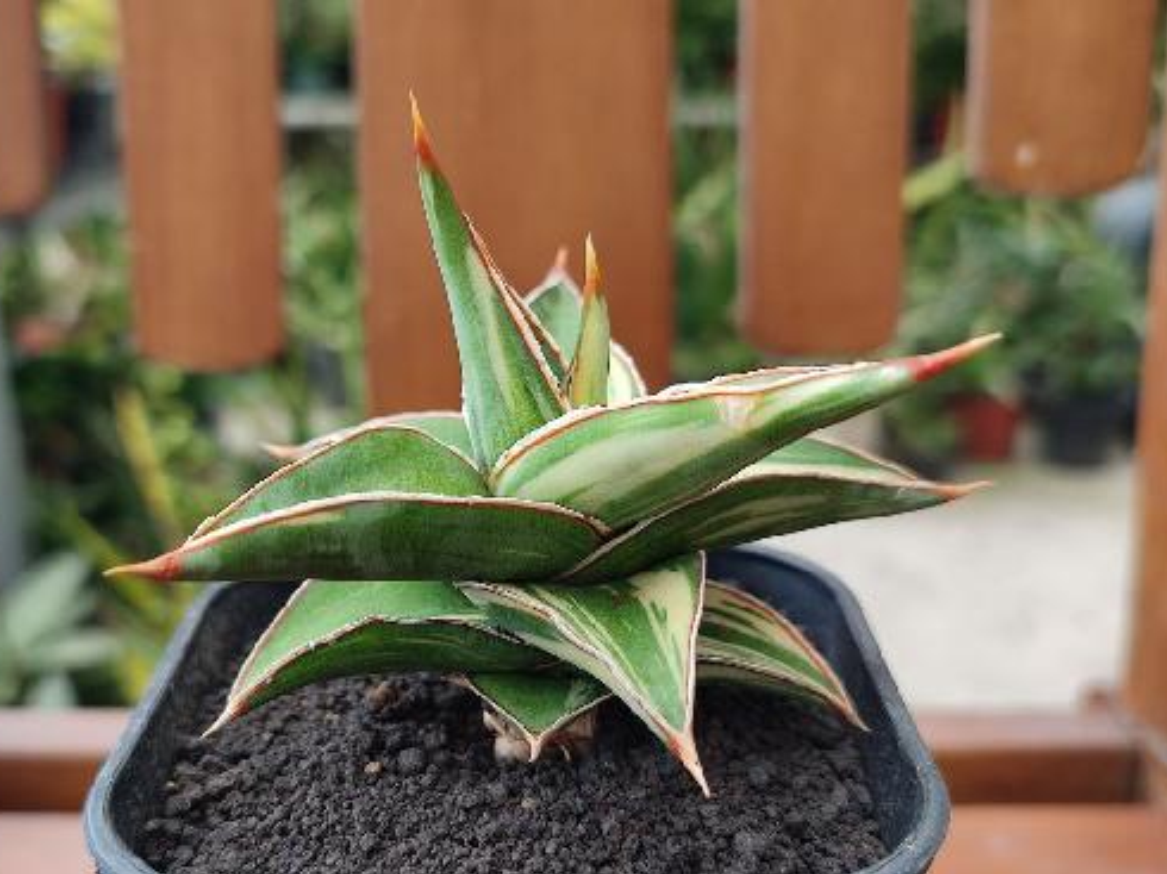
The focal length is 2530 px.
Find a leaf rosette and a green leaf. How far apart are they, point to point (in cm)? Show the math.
Leaf rosette: pixel (556, 515), depth ≈ 30.4 cm
Green leaf: pixel (694, 434), depth ≈ 29.5 cm
Difference across the image ≈ 1.8 cm
Depth difference = 30.4 - 29.5 = 0.9 cm
Total distance = √(difference across the image² + depth difference²) = √(1.8² + 0.9²) = 2.0 cm
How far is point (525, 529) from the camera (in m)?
0.305
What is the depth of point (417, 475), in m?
0.312
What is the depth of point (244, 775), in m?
0.344
